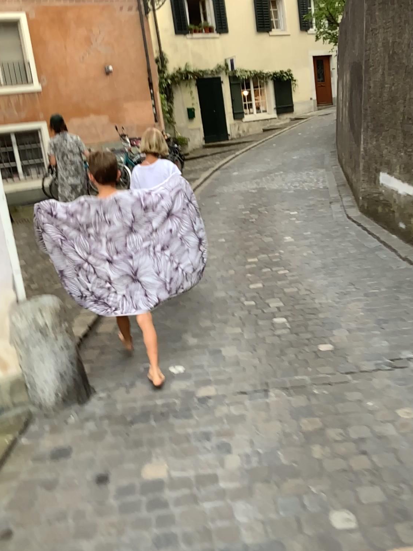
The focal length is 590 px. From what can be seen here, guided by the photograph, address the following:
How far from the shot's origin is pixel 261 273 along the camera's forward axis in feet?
15.9

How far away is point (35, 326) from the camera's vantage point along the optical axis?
9.55ft

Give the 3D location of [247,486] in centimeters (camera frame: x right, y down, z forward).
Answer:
(16, 80, 224)

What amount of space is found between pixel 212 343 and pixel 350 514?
172 cm

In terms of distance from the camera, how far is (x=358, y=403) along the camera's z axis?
2.72m

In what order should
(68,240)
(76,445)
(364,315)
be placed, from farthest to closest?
1. (364,315)
2. (68,240)
3. (76,445)

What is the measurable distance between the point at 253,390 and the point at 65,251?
122 centimetres

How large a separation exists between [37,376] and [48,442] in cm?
39

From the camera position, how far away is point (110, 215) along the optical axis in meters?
3.06

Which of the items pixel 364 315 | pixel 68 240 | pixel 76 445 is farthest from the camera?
pixel 364 315

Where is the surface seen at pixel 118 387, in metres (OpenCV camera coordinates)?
(-0.47, 0.60, 3.18)

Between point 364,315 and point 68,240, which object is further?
point 364,315

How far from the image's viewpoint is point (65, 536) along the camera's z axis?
209 cm

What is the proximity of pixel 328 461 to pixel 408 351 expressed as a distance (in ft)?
3.63

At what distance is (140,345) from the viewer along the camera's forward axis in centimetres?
364

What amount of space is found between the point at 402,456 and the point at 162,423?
1080 mm

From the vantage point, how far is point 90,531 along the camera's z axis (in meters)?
2.10

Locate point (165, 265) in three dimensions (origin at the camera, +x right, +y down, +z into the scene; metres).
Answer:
(-0.22, -0.05, 3.19)

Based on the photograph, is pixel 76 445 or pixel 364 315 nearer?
pixel 76 445

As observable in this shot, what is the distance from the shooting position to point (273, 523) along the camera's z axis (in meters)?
2.04

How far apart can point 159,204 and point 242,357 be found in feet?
3.26

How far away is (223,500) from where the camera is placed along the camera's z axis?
2.18 m
